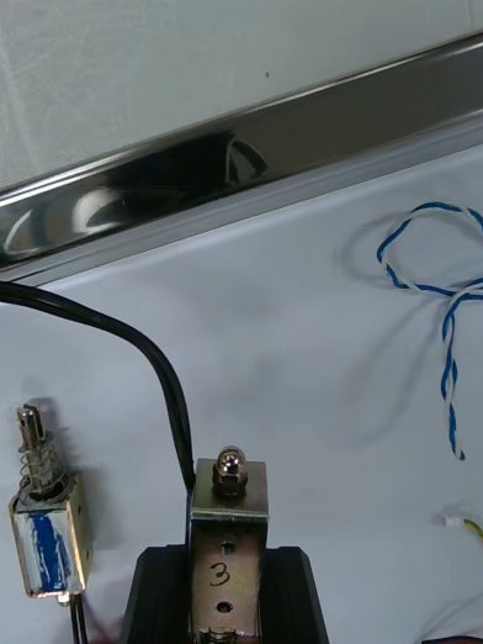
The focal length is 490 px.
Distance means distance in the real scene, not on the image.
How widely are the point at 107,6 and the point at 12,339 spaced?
2.92 inches

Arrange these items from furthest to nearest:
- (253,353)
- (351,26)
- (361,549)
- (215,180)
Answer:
1. (361,549)
2. (253,353)
3. (351,26)
4. (215,180)

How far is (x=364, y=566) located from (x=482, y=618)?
6.1 centimetres

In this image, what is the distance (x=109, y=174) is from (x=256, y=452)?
0.287 feet

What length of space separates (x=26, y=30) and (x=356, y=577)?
0.18 metres

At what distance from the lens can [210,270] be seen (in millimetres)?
114

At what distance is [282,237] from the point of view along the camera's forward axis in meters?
0.11

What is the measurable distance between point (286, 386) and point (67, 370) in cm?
5.6

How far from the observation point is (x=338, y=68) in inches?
4.12

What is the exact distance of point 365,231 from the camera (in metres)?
0.12

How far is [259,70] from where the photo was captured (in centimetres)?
10.3

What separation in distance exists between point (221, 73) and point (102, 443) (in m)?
0.09

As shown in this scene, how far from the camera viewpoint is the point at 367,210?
0.11m

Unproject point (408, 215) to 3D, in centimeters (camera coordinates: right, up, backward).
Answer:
(4.0, 2.5, -11.7)

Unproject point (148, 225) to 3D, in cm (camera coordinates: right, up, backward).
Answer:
(-1.6, 1.6, -8.3)

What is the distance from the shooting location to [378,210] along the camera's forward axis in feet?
0.38

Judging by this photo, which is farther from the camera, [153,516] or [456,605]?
[456,605]

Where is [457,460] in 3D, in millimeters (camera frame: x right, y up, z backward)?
(66, -42, -147)

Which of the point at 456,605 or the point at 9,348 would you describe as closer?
the point at 9,348

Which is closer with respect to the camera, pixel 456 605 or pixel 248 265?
pixel 248 265

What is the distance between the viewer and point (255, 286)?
0.12 metres

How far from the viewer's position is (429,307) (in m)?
0.13

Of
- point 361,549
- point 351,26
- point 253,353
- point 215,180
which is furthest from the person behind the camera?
point 361,549
